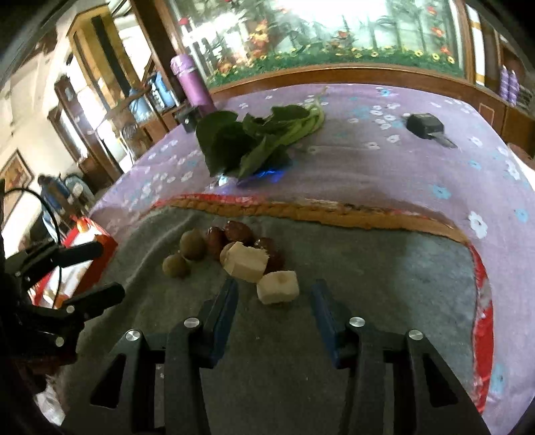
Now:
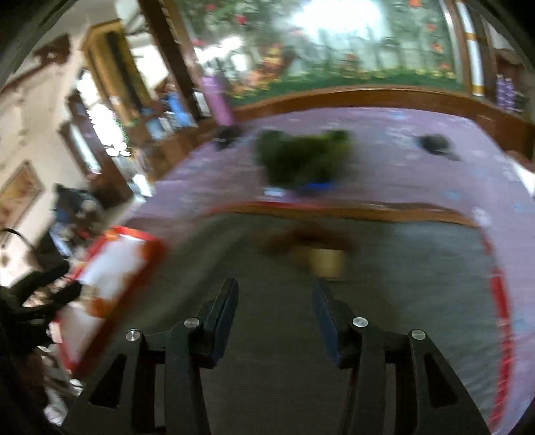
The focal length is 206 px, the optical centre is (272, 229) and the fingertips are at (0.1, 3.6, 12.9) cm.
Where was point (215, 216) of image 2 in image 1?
[156, 210]
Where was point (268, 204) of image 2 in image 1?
[205, 197]
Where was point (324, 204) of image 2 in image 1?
[267, 198]
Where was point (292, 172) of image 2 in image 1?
[243, 158]
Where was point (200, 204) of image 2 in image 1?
[154, 194]
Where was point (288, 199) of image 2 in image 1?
[232, 190]
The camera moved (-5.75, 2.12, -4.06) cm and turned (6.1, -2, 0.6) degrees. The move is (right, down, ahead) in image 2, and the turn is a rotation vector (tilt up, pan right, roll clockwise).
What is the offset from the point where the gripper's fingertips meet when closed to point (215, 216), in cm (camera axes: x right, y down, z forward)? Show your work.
Match in image 1: (156, 210)
Lens distortion: too large to triangulate
Depth by eye ~ 27.5 cm
Right of the camera ~ -7.8 cm
Down from the camera ~ -1.8 cm
From the fingertips = (right, down, depth) - fingertips = (-7.8, -1.8, 27.5) - (0.1, 3.6, 12.9) = (-7.9, -5.4, 14.6) cm
Between the fingers? no
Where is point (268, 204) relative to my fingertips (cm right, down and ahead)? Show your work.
Match in image 1: (205, 197)
Lens distortion: small
With the camera's turn undone = (205, 197) rotated by (-6.1, 2, -0.6) degrees = (213, 220)
Shift in x = 213 - 268 = -55 px
Pixels from centre = 213 - 272 = -59 px
Depth = (focal length * move right - pixels from centre * move ahead) / shift = (206 * (-5.75) - (-59) * (-4.06)) / (-55) = (-1184.5 - 239.54) / (-55) = -1424.04 / (-55) = 25.9 cm
Right of the camera = (x - centre x) * depth / focal length = (268 - 272) * 25.9 / 206 = -0.5 cm
Down from the camera = (y - centre y) * depth / focal length = (204 - 229) * 25.9 / 206 = -3.1 cm
From the fingertips = (right, down, depth) - fingertips = (-0.5, -3.1, 25.9) - (0.1, 3.6, 12.9) = (-0.6, -6.7, 13.0) cm
Between the fingers? no
